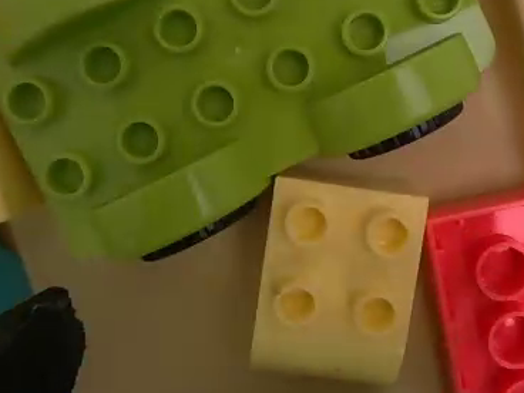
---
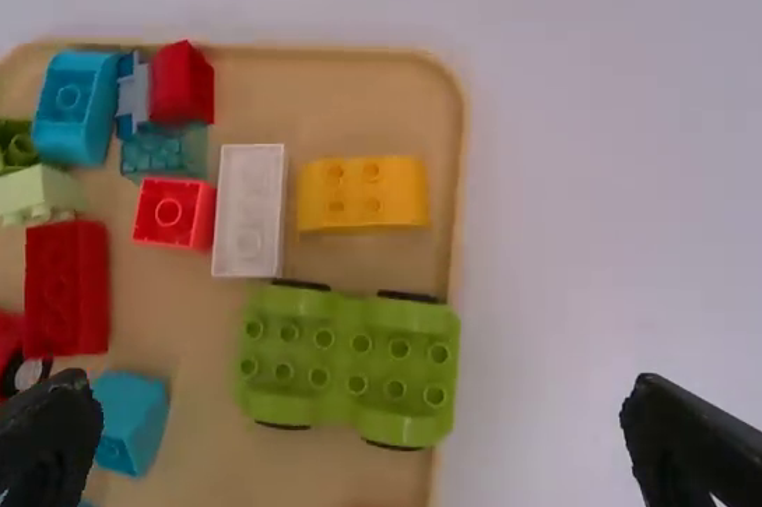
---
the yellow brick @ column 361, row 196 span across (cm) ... 3
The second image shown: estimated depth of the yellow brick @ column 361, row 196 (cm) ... 24
